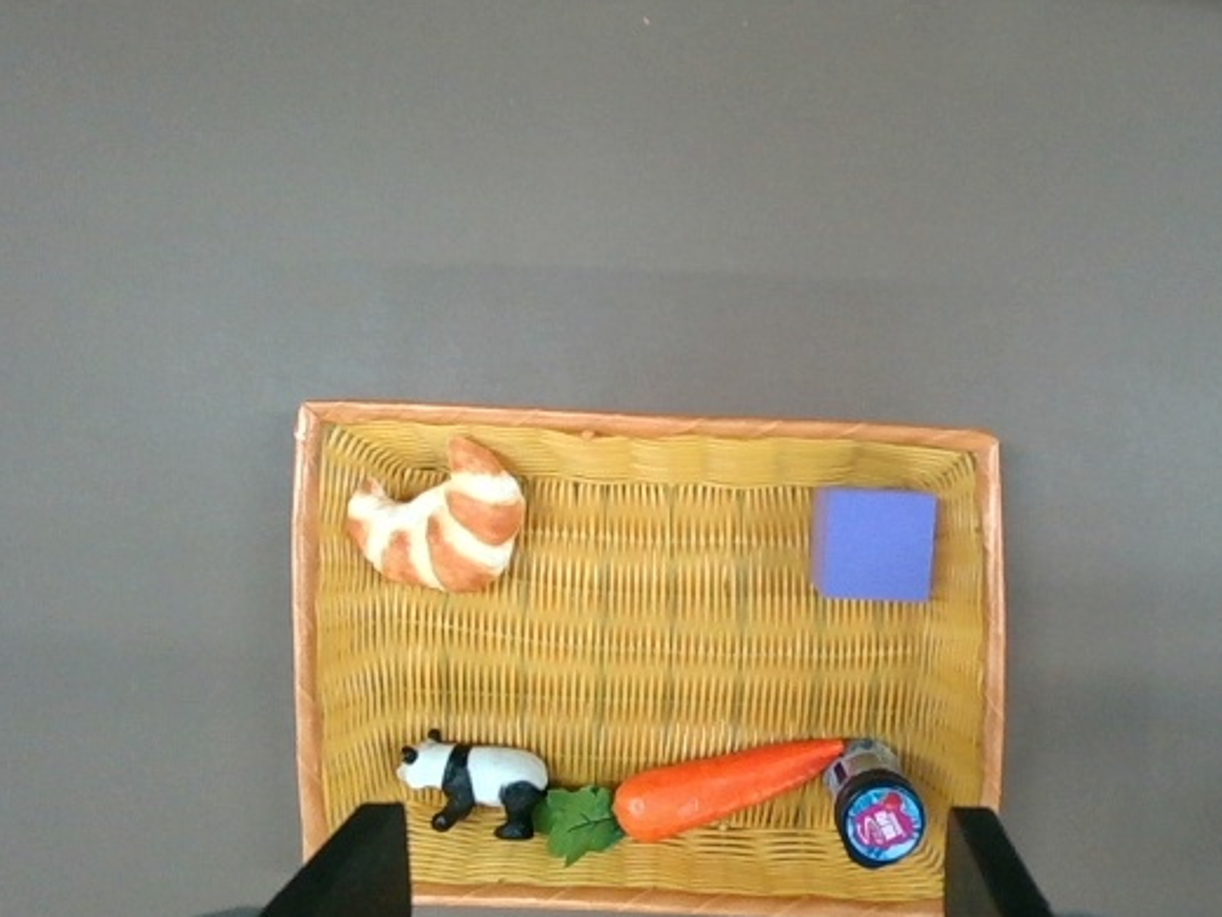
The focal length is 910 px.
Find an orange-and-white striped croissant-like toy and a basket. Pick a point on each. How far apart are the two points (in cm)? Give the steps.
Orange-and-white striped croissant-like toy: pixel (447, 539), depth ~ 51.7 cm
Basket: pixel (656, 628), depth ~ 57.2 cm
Gap across the image ~ 12.8 cm
Depth gap = 57.2 - 51.7 = 5.5 cm
Straight-line distance = sqrt(gap across the image**2 + depth gap**2) = sqrt(12.8**2 + 5.5**2) = 13.9 cm
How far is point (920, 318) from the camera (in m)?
0.574
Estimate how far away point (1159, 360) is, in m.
0.578
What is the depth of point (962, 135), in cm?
57.1
